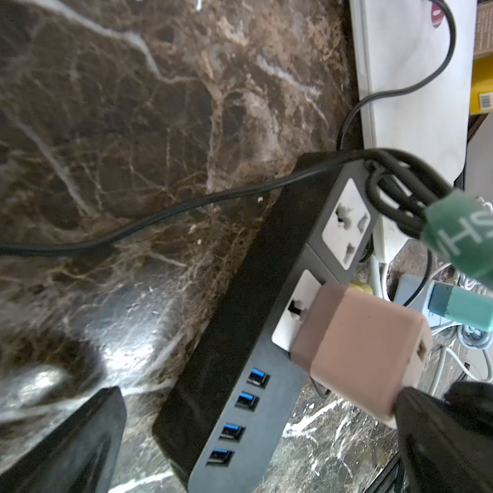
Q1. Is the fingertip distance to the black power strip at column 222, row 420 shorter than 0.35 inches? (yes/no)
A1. no

